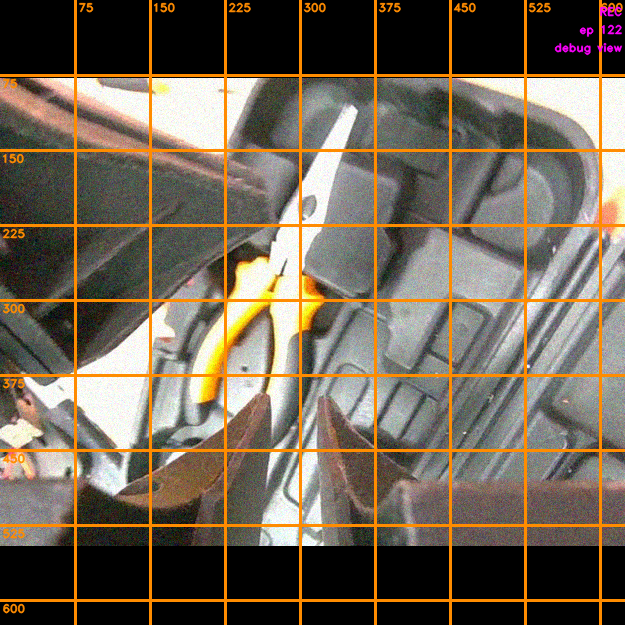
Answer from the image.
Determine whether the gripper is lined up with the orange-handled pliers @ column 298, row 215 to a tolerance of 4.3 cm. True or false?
true
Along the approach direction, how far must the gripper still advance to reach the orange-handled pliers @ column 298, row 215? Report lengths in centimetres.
8.6 cm
